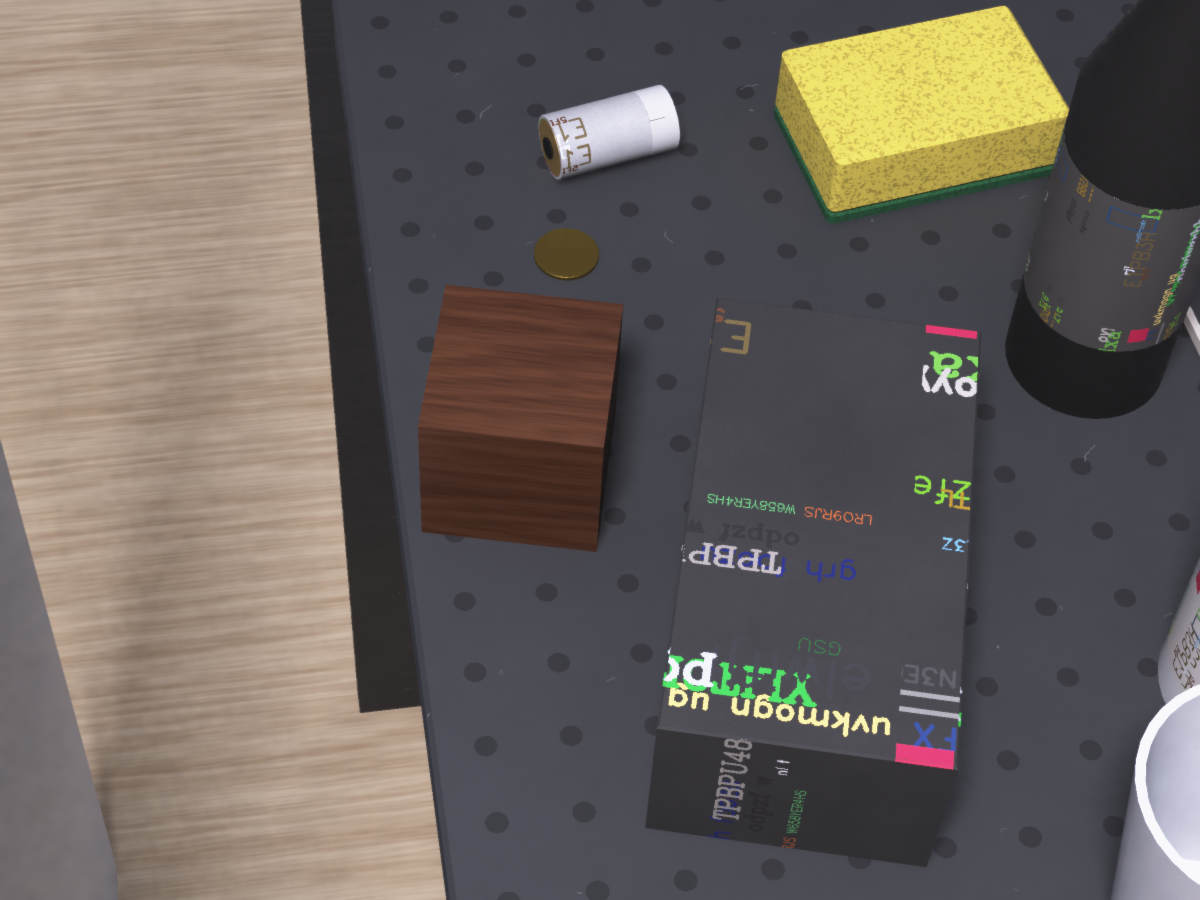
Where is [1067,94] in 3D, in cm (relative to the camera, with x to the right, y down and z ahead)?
(19.2, -14.6, 99.1)

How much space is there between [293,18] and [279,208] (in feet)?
0.723

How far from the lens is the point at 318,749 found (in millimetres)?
1676

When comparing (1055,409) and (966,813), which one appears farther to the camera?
(1055,409)

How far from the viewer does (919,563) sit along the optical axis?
772 mm

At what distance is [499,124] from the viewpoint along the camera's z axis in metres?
0.969

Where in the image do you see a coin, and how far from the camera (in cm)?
[566,254], 92.7 cm

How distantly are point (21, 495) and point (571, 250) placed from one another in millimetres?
966

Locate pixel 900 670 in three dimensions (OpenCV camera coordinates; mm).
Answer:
(93, 68, 748)

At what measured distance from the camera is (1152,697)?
82.3 cm

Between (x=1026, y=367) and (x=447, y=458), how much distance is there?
22.5 cm

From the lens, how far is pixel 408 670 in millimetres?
1658

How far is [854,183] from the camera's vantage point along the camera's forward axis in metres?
0.927

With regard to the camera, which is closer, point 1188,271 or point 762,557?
point 762,557

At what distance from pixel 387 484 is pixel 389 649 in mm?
191

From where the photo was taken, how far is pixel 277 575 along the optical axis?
5.772 ft

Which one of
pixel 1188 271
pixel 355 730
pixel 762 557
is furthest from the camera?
pixel 355 730

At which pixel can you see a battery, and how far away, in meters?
(609, 132), 0.938 meters

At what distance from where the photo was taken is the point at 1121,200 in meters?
0.801
